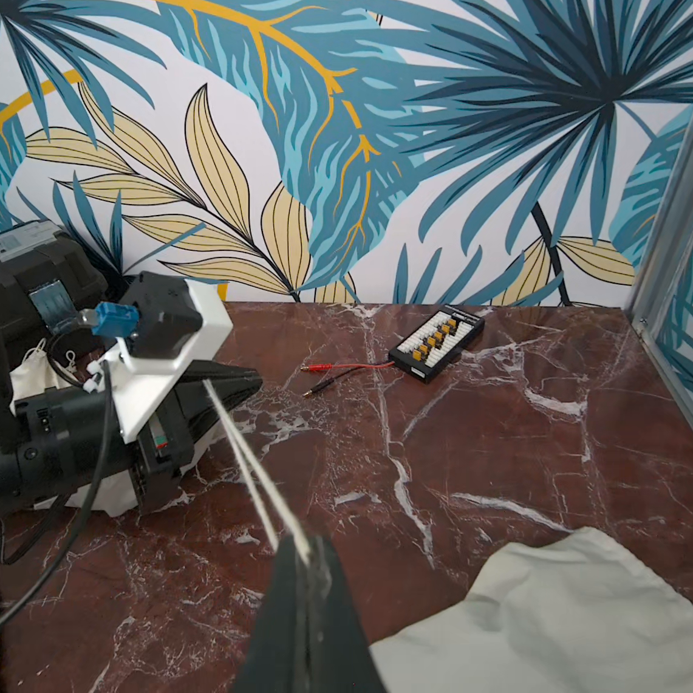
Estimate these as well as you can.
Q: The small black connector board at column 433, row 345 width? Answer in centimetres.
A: 7.2 cm.
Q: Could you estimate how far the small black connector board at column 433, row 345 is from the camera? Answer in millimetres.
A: 586 mm.
